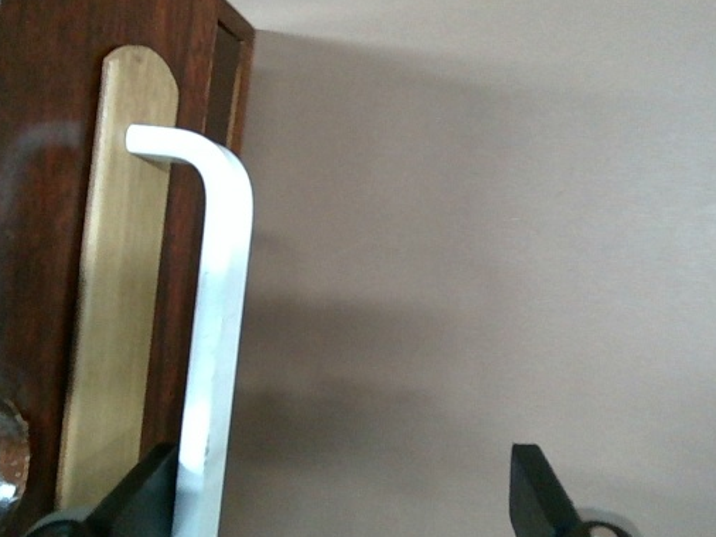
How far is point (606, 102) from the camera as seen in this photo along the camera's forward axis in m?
0.253

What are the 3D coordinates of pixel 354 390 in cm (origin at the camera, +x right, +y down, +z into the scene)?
(-0.2, 6.3, 28.6)

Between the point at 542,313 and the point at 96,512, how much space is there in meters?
0.205

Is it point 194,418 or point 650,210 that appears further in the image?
point 650,210

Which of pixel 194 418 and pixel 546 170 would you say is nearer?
pixel 194 418

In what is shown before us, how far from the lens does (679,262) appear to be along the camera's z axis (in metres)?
0.244

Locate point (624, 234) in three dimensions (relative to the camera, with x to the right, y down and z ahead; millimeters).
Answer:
(125, -16, 250)

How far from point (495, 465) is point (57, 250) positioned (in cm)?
21.8

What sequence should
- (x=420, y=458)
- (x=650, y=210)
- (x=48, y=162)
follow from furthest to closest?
(x=420, y=458)
(x=650, y=210)
(x=48, y=162)

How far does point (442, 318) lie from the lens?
27.4 centimetres

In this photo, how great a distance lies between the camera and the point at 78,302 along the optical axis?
13.4cm

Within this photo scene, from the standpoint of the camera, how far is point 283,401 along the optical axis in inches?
11.67

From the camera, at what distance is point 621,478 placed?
0.249 m

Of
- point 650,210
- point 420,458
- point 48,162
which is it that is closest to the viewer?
point 48,162

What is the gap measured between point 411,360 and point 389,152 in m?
0.107

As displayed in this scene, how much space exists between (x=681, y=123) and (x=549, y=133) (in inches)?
2.31

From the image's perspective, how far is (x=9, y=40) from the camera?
0.114 meters

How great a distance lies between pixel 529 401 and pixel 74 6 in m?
0.235

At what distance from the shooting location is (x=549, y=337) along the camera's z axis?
25.9 cm

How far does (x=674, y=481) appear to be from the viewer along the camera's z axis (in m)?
0.243

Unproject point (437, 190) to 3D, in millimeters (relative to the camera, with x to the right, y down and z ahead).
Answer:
(41, -39, 275)

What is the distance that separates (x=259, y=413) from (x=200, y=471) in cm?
16.8

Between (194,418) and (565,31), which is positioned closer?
(194,418)
